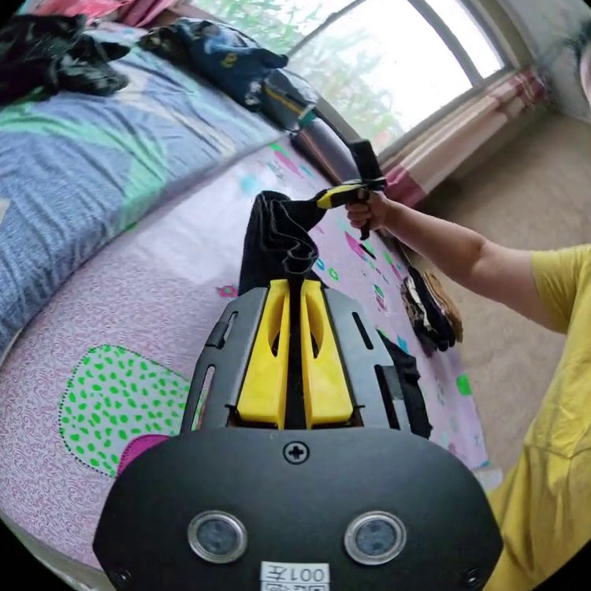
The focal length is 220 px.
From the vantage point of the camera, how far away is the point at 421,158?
1.371 meters

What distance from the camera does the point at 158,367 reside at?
215 mm

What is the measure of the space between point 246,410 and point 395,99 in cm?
258.7

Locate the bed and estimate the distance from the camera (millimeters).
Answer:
(120, 294), 217 millimeters

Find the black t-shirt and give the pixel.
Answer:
(279, 238)

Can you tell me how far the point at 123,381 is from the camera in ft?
0.586

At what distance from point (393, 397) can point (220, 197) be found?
1.635ft

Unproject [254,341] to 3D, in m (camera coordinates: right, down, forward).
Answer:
(-0.017, 0.018, 0.087)

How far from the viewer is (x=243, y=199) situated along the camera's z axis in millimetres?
507

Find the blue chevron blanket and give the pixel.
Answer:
(43, 167)

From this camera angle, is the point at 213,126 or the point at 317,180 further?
the point at 317,180

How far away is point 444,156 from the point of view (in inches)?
51.17

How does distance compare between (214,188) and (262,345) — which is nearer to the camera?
(262,345)

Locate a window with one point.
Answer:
[366,33]

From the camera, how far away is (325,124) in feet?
3.906

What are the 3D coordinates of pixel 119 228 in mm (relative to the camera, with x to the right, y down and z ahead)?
(-225, -81, 222)

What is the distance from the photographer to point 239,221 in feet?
1.497

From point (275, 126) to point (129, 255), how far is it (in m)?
1.111

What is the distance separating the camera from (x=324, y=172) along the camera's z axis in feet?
4.443

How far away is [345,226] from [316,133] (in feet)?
2.342
